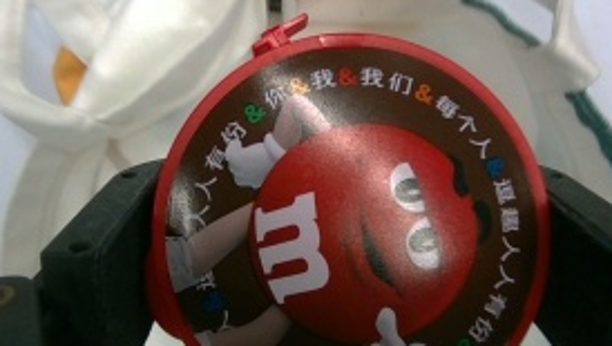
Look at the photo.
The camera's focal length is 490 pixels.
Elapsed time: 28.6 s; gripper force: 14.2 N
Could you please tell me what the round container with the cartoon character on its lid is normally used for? Holding candy
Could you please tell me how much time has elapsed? The elapsed time is 28.6 s.
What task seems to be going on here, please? The gripper seems to be grasping or holding a round container.
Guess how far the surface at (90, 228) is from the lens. 7.1 cm
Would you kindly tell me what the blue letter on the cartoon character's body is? The letter is white, an "m".
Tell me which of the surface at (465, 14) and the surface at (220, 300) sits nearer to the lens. the surface at (220, 300)
